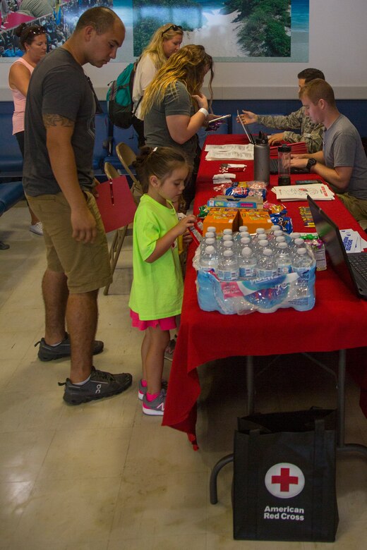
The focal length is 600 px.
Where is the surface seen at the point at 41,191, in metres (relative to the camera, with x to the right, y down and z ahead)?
(-0.59, -0.35, 2.47)

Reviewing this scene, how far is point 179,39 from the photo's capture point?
368cm

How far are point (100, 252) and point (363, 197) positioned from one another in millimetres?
1641

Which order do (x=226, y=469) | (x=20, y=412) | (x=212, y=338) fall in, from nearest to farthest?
(x=212, y=338)
(x=226, y=469)
(x=20, y=412)

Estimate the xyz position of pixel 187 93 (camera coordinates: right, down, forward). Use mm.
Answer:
(20, -926, 3035)

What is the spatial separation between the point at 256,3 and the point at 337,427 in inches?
196

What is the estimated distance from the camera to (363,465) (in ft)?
7.13

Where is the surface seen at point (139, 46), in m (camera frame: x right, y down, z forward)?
(-0.45, -2.31, 6.01)

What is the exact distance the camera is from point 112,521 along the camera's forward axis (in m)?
2.00

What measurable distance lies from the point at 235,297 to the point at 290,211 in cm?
109

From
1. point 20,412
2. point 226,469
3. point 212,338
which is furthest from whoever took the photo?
point 20,412

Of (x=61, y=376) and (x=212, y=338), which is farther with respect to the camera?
(x=61, y=376)

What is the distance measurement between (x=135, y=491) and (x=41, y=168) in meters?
1.32

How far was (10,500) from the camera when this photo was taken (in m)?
2.12

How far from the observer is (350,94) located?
19.9 feet

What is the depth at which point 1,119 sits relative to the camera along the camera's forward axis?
6.12 m

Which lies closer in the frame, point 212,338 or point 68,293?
point 212,338

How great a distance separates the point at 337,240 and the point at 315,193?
49.0 inches

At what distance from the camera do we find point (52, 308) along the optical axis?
9.71 feet

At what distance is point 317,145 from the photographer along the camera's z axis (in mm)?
3994

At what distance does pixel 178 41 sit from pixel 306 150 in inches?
43.6

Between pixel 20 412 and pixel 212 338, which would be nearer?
pixel 212 338

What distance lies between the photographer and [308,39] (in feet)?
19.7
